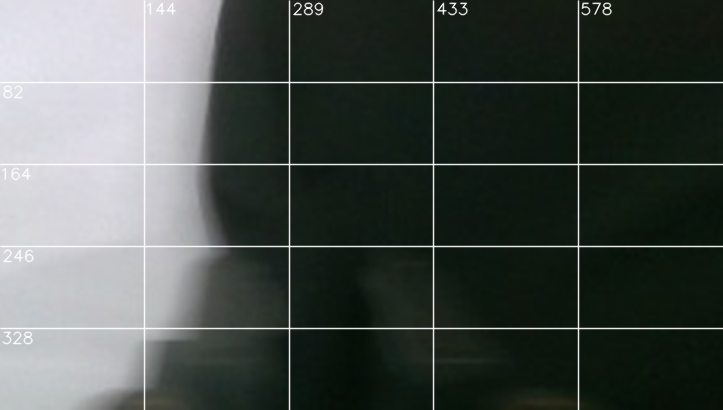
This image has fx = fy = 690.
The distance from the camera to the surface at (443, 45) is 12.6 centimeters.
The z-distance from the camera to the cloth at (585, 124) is 12.9 centimeters.
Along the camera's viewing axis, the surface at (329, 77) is 11.3 centimeters out.
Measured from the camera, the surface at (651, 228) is 12.4 centimeters away.
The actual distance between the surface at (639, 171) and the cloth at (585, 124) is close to 1.2 centimeters.
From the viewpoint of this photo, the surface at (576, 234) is 11.6 centimeters away.
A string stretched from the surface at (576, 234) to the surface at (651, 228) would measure 1.6 centimeters.
